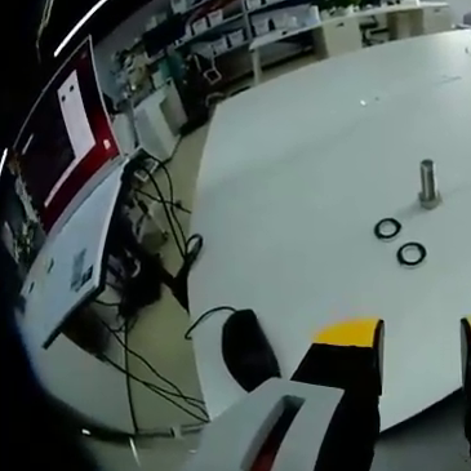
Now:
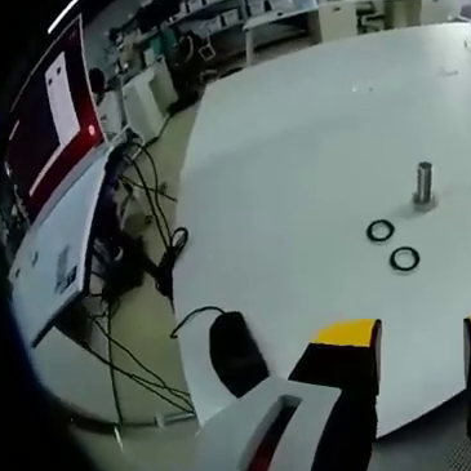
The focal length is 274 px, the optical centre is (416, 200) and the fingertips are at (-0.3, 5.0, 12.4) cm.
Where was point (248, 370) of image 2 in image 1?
[260, 365]
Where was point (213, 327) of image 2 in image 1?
[226, 325]
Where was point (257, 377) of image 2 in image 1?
[266, 374]
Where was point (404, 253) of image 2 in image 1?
[411, 249]
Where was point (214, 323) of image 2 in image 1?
[227, 322]
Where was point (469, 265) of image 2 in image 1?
out of view
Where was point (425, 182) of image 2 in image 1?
[428, 180]
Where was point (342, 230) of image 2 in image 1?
[350, 230]
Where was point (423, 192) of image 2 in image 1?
[428, 190]
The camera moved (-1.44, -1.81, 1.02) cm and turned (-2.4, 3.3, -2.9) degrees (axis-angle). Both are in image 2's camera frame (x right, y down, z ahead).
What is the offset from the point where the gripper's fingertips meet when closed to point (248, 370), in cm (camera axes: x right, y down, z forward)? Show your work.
Same point in image 1: (260, 365)
Lens distortion: too large to triangulate
Depth by eye ≈ 20.2 cm
Right of the camera ≈ -17.4 cm
Down from the camera ≈ 17.7 cm
Offset = (right, down, depth) - fingertips = (-17.4, 17.7, 20.2) - (-0.3, 5.0, 12.4) = (-17.1, 12.7, 7.8) cm
Would the fingertips close on that exact spot? no
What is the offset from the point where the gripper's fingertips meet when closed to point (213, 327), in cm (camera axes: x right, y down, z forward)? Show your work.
Same point in image 1: (226, 325)
Lens distortion: too large to triangulate
Depth by eye ≈ 22.2 cm
Right of the camera ≈ -23.0 cm
Down from the camera ≈ 14.4 cm
Offset = (right, down, depth) - fingertips = (-23.0, 14.4, 22.2) - (-0.3, 5.0, 12.4) = (-22.7, 9.4, 9.8) cm
Would the fingertips close on that exact spot? no
